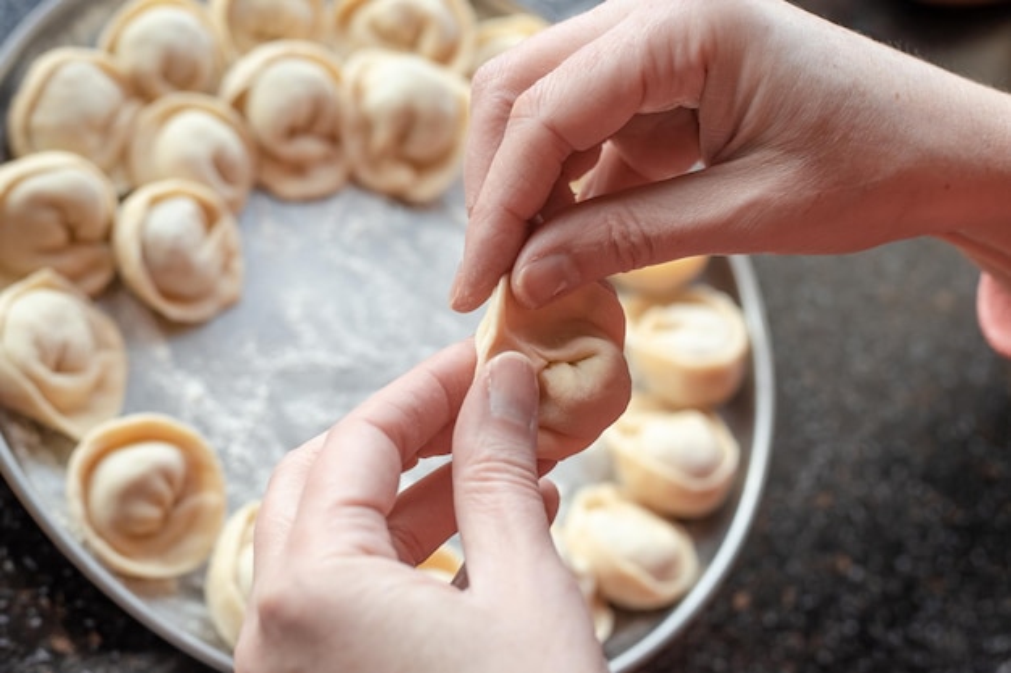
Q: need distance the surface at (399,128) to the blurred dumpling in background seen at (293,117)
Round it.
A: 0.03 meters.
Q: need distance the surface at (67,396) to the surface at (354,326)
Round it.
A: 0.08 meters.
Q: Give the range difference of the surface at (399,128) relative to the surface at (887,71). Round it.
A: 0.14 meters.
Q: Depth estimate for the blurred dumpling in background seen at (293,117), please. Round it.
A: 0.43 meters.
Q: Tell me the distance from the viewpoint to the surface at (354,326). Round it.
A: 0.42 meters.
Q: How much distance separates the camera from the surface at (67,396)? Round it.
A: 0.37 meters.
